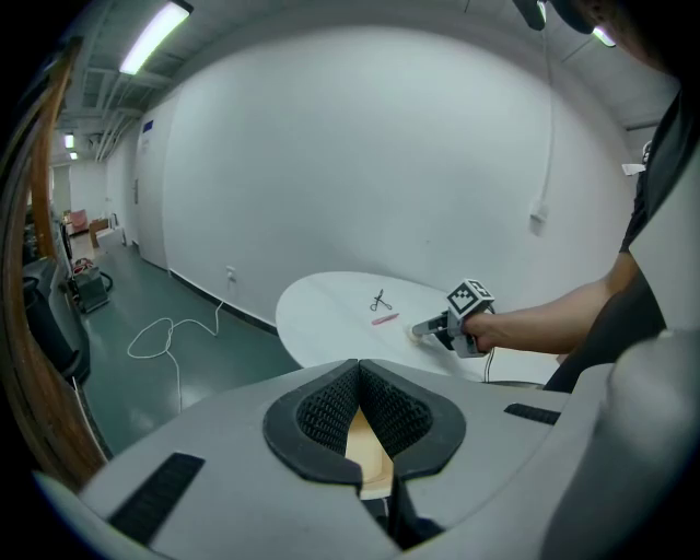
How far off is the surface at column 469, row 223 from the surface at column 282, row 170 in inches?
40.1 in.
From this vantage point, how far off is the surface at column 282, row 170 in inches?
31.0 in.
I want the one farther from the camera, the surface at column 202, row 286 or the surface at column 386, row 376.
The surface at column 202, row 286.
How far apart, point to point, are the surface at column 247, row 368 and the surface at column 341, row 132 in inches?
59.3 in.
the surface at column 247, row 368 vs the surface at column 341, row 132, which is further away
The surface at column 247, row 368.
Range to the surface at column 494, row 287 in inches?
29.2 in.
